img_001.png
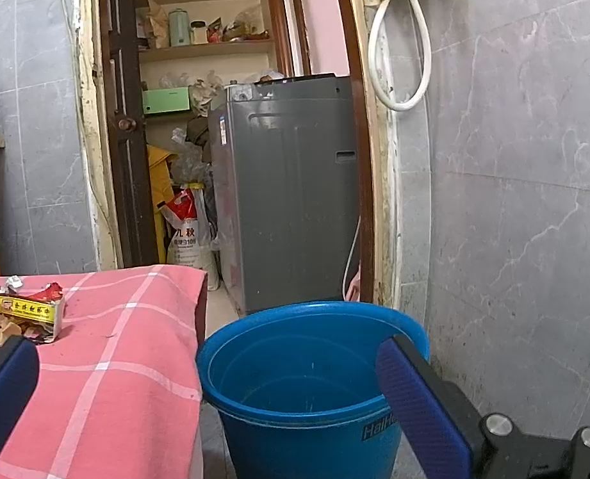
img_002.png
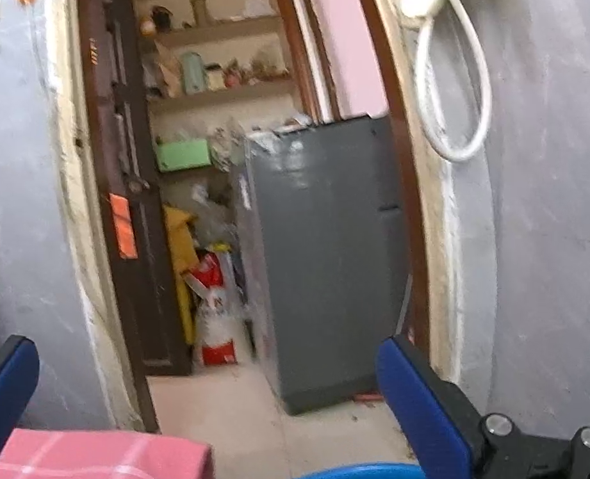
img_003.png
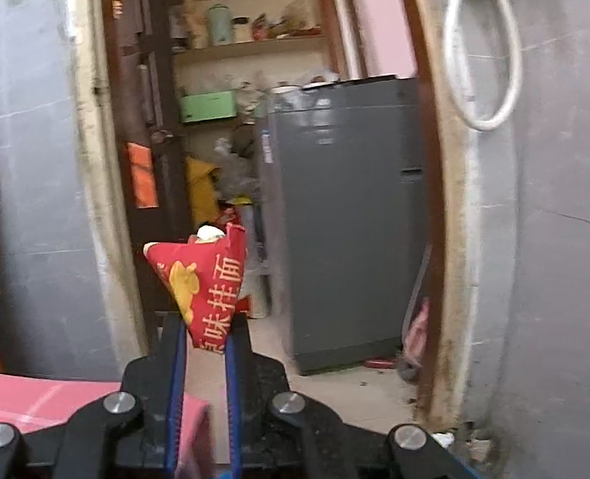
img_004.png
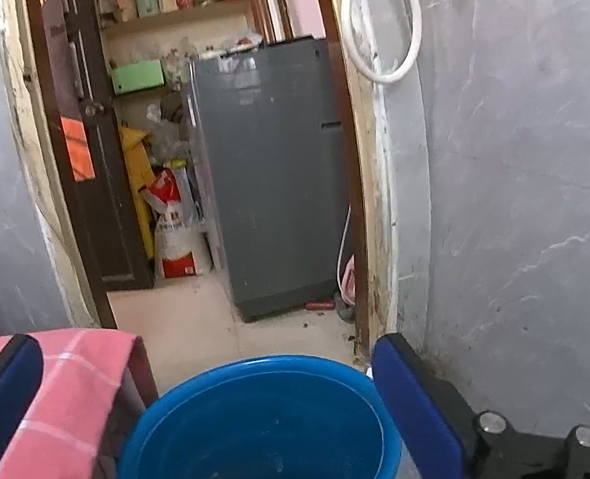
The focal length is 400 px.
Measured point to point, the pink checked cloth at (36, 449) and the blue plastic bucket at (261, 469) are 351 mm apart.
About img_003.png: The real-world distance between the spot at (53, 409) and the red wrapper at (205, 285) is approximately 308 mm.
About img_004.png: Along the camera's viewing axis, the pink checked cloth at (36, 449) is 212 mm out.
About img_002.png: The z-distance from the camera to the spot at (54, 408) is 670 mm.
